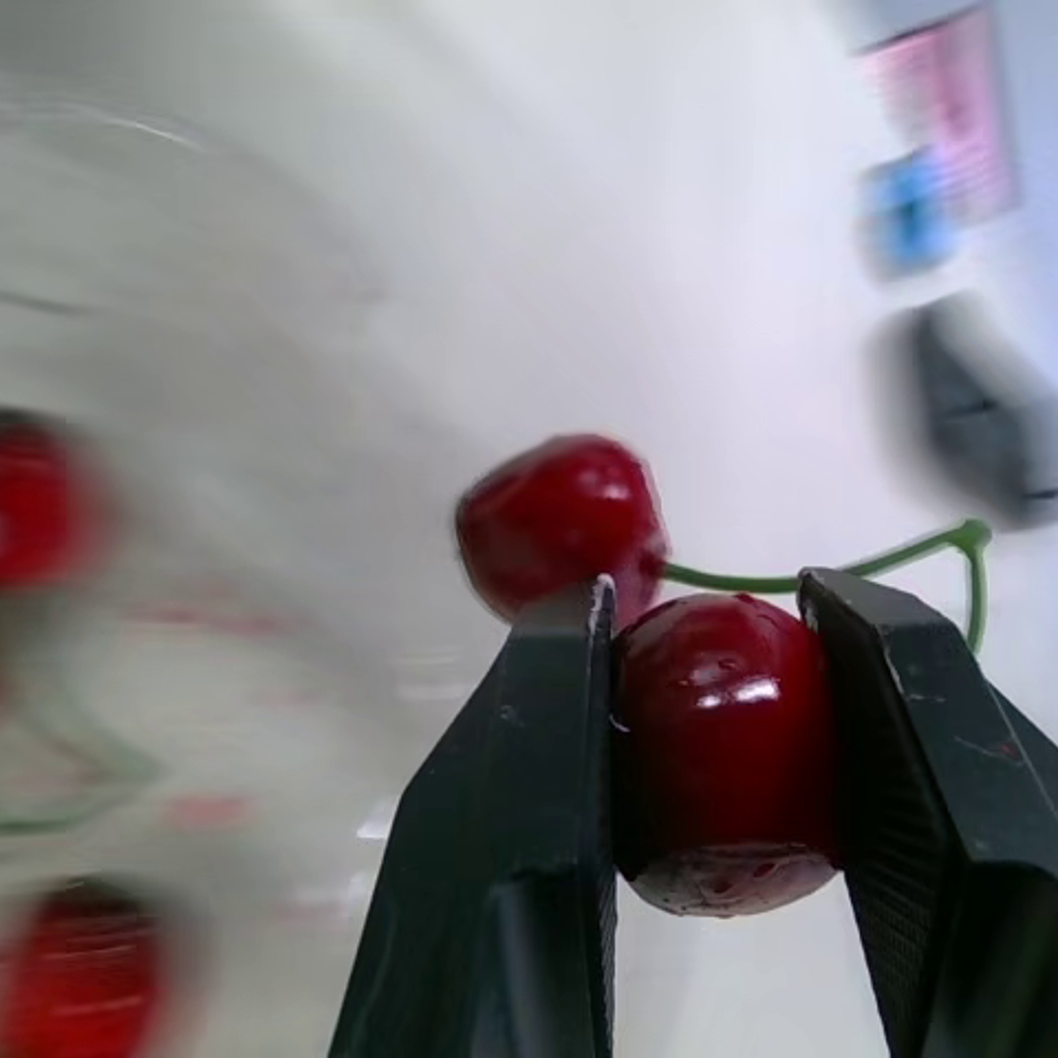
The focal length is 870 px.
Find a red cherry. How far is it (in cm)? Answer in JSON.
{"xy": [721, 710], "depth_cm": 7.6}
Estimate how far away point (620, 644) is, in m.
0.086
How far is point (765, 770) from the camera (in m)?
0.075
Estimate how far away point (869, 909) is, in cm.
7.2
